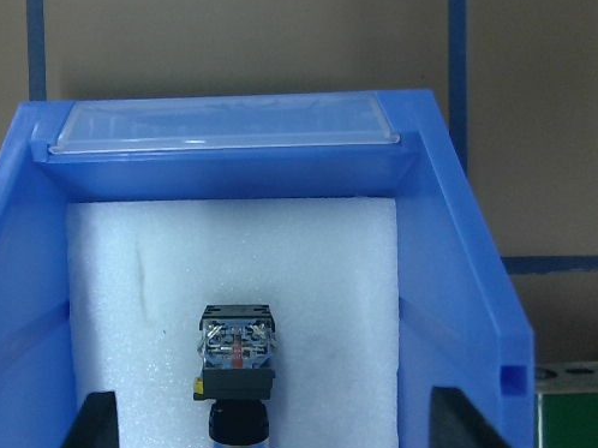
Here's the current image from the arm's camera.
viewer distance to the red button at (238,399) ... 26 cm.
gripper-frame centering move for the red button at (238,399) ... 1 cm left, then 4 cm down.
